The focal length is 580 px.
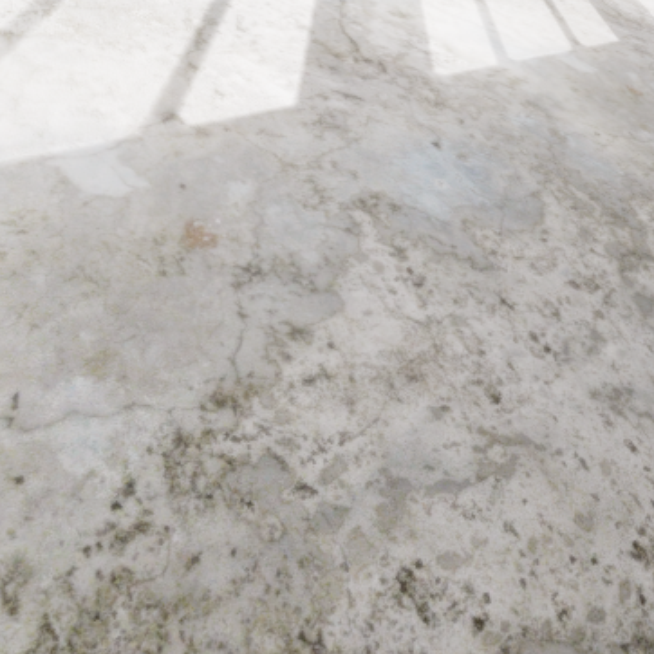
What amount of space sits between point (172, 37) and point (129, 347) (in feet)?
7.62

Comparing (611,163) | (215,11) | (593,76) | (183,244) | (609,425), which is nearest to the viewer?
(183,244)

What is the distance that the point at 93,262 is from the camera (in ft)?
6.58

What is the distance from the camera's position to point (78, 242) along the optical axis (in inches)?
80.3

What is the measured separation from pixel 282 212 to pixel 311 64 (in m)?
1.57

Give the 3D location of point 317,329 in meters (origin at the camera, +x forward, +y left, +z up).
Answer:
(2.17, 0.05, 0.00)

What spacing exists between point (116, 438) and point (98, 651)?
0.54 m

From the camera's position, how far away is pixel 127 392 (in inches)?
68.3

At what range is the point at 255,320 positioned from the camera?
82.4 inches

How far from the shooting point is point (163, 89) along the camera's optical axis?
2.88 metres

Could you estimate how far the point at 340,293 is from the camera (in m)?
2.33

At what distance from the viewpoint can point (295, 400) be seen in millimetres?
1935

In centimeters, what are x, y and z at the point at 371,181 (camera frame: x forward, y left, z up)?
(293, -21, 74)

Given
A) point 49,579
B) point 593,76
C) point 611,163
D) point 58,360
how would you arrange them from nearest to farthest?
point 49,579
point 58,360
point 611,163
point 593,76

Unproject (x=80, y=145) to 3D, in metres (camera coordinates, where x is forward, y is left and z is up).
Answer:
(2.39, 1.09, 0.80)

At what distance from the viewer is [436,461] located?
197cm

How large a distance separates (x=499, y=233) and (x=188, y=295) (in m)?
1.68

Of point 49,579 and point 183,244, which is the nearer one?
point 49,579

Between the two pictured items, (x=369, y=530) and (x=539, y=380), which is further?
(x=539, y=380)

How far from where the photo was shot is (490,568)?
5.91 feet

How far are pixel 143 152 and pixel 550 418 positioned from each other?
200 cm

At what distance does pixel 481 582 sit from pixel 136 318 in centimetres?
133
